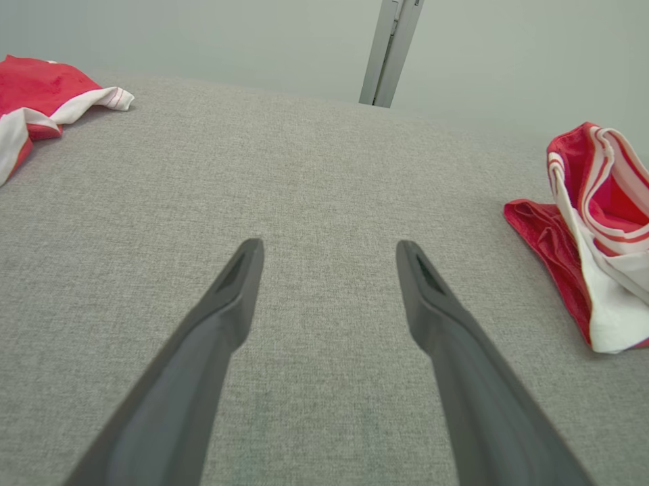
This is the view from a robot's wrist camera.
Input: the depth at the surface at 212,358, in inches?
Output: 2.8 inches, roughly.
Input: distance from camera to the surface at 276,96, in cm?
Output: Around 39.1 centimetres.
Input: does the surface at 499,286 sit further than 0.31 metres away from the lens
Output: No
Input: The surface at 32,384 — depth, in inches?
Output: Maybe 5.4 inches.
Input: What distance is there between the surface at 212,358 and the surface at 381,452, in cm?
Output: Approximately 11.6 centimetres.
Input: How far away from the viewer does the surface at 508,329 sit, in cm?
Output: 19.8 centimetres, roughly.
